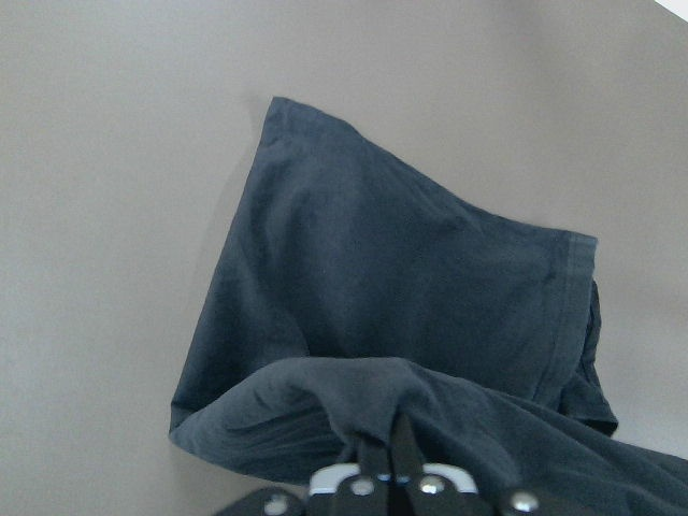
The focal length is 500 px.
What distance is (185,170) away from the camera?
0.37 m

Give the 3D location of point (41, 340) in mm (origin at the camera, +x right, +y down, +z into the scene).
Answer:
(-187, 49, 307)

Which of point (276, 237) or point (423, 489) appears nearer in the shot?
point (423, 489)

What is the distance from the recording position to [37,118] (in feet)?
1.11

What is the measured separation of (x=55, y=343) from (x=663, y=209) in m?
0.65

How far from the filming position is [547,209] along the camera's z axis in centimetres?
52.7

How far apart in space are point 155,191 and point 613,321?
471 millimetres

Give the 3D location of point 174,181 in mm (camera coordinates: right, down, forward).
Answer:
(-125, -59, 367)

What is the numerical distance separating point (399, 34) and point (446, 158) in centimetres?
13.5

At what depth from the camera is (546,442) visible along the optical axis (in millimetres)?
210

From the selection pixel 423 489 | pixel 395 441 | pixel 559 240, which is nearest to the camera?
pixel 423 489

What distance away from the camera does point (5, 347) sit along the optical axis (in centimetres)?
30.0

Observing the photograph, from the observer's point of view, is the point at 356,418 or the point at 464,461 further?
the point at 464,461

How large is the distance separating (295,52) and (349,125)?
8.4 centimetres

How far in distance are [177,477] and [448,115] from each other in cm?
40.0

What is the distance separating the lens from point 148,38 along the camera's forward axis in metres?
0.39

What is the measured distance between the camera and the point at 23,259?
0.31 meters

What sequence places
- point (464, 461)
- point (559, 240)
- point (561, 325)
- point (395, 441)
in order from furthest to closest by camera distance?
point (559, 240)
point (561, 325)
point (464, 461)
point (395, 441)

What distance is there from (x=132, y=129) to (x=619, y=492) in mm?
369

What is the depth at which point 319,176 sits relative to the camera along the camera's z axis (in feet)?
1.25

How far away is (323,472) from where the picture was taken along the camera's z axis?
11.6 cm

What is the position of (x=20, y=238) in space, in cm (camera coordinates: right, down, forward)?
(-20.4, -1.4, 31.5)

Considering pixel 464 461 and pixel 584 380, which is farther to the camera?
pixel 584 380
